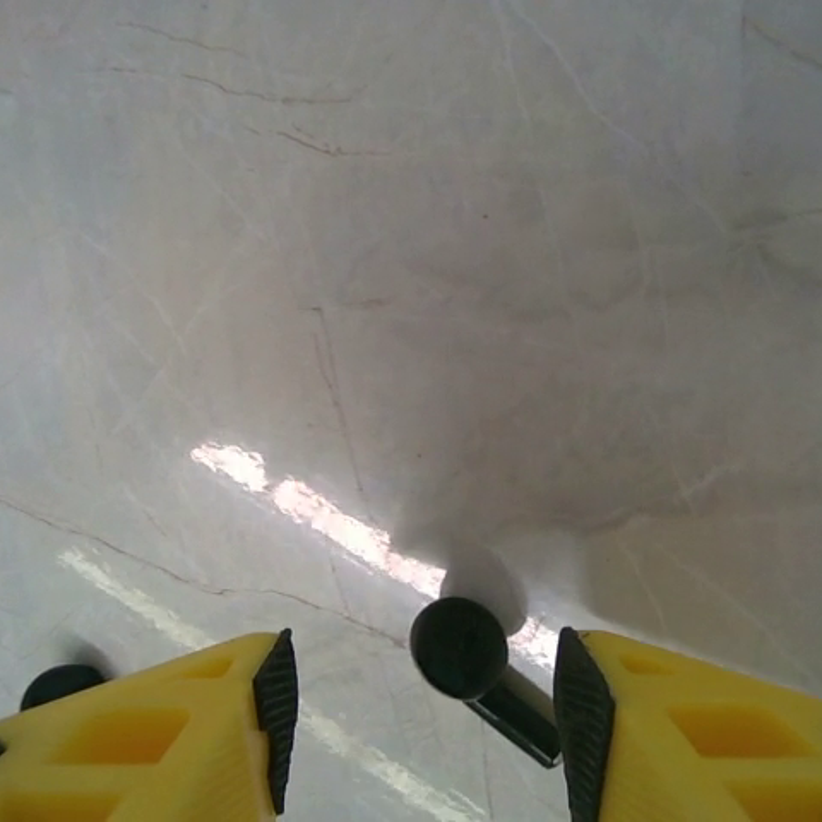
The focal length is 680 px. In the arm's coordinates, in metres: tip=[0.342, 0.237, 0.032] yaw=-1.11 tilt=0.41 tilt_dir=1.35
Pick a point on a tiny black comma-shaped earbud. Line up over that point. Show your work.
Tiny black comma-shaped earbud: at (464, 651)
Going straight down, the gripper lands at: (434, 649)
Offset right in the picture ≈ 0.006 m
Offset up in the picture ≈ 0.003 m
Picture right, in the arm's axes = (cos(yaw), sin(yaw)) = (cos(-1.11), sin(-1.11)) = (0.445, -0.896)
Picture up, in the arm's axes = (-sin(yaw), cos(yaw)) = (0.896, 0.445)
Move = offset right · picture right + offset up · picture up = 0.006 · (0.445, -0.896) + 0.003 · (0.896, 0.445) = (0.005, -0.004) m
New position = tip + move = (0.342, 0.237) + (0.005, -0.004) = (0.347, 0.233) m
Distance to move = √(0.005² + (-0.004)²) = 0.006 m
Lined up already (within 0.02 m)? 0.006 < 0.02, so yes
